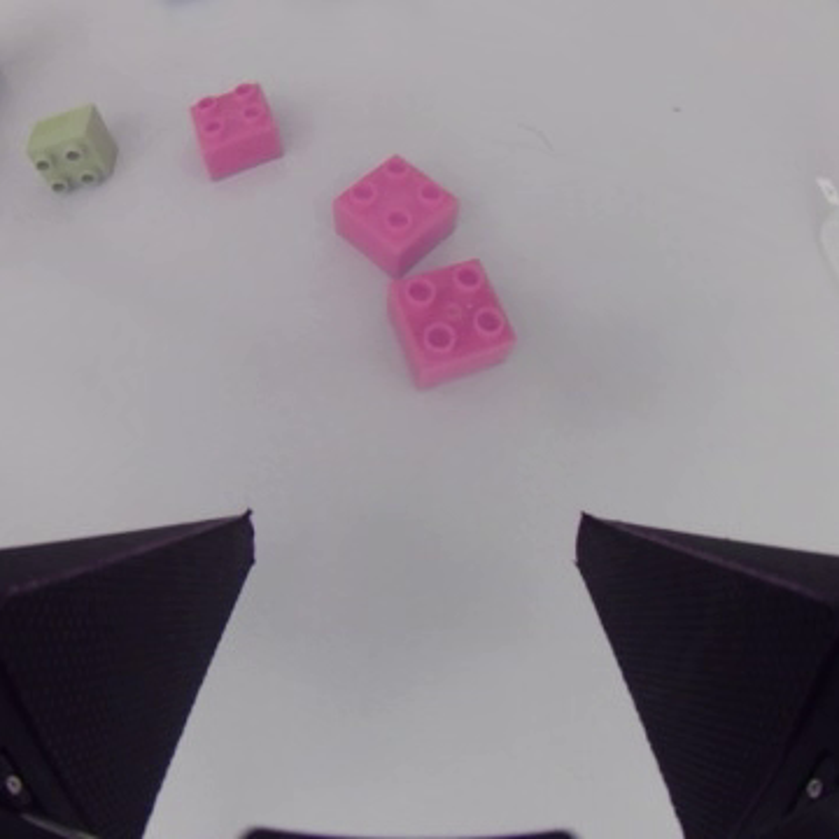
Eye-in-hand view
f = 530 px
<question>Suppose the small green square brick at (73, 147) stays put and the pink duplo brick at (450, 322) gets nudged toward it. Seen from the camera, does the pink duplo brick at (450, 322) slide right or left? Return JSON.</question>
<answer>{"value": "left"}</answer>
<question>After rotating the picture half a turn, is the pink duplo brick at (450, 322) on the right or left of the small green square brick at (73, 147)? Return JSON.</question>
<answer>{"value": "left"}</answer>
